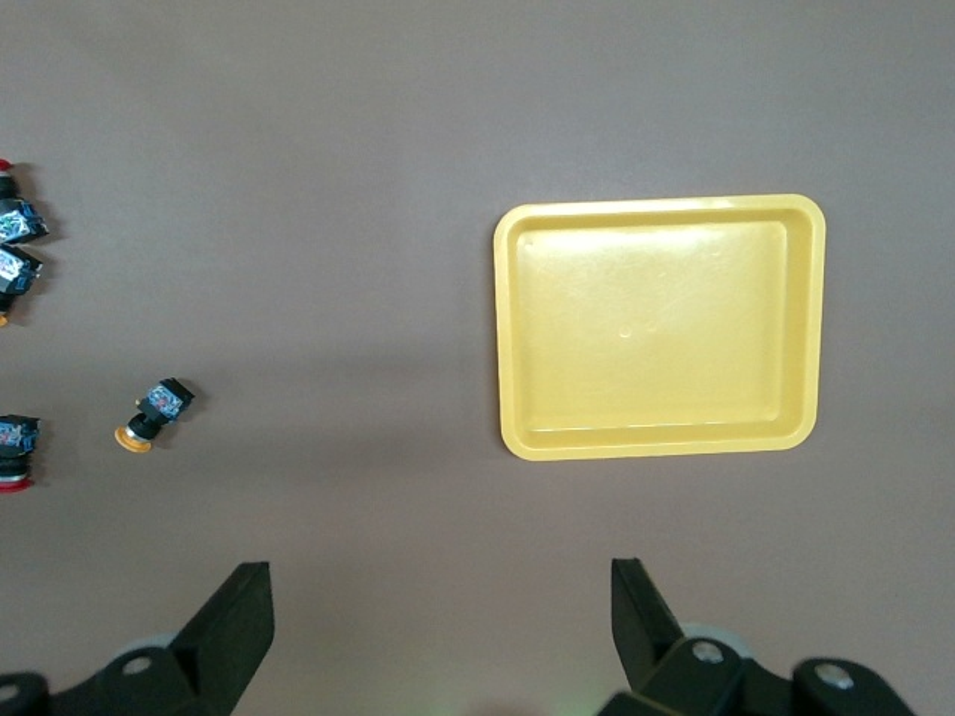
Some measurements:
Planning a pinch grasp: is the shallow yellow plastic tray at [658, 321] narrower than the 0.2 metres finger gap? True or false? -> false
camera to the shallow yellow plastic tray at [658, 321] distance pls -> 0.61 metres, roughly.
